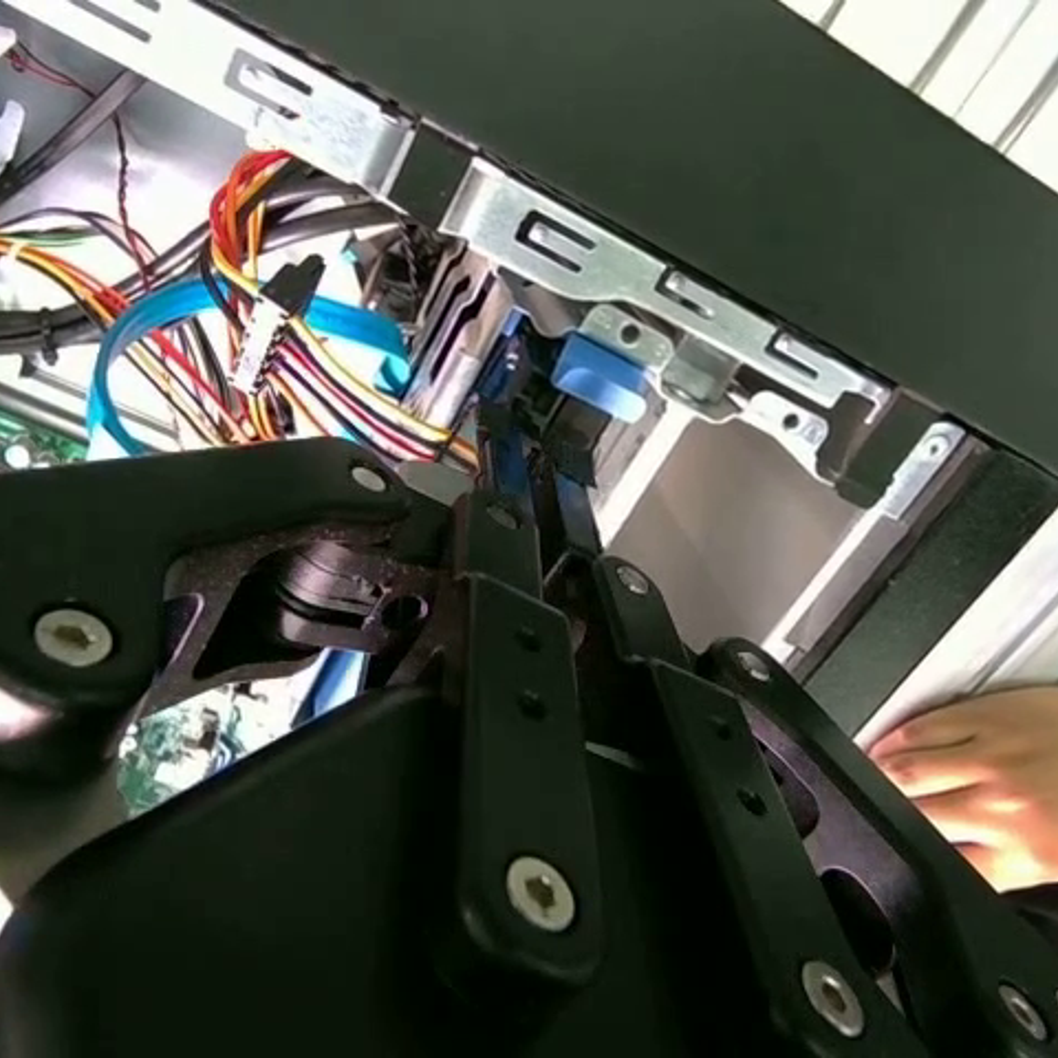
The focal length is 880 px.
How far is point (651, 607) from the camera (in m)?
0.12
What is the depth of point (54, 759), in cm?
6.8
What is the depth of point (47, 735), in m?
0.07
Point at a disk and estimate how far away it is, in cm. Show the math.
Location: (585, 382)
Edges: (558, 356), (645, 399)
Size in the image = sqrt((645 - 558)^2 + (399 - 356)^2) = 97 px
True size: about 1.8 cm
Distance from the camera = focal length * true size / size in the image = 880 * 1.8 / 97 = 16.3 cm
